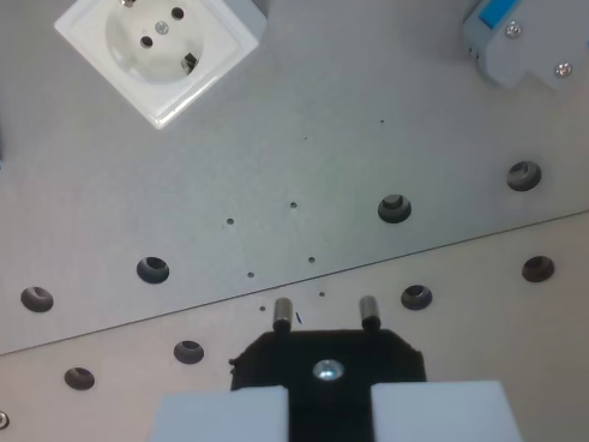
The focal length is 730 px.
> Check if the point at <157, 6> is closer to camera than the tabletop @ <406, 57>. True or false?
True
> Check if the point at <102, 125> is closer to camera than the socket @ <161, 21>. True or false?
False
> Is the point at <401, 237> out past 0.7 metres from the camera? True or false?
False
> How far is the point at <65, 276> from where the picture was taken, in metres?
Roughly 0.420 metres
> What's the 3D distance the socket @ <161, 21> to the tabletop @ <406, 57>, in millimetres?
Roughly 119 millimetres
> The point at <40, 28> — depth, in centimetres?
Roughly 35.1 centimetres
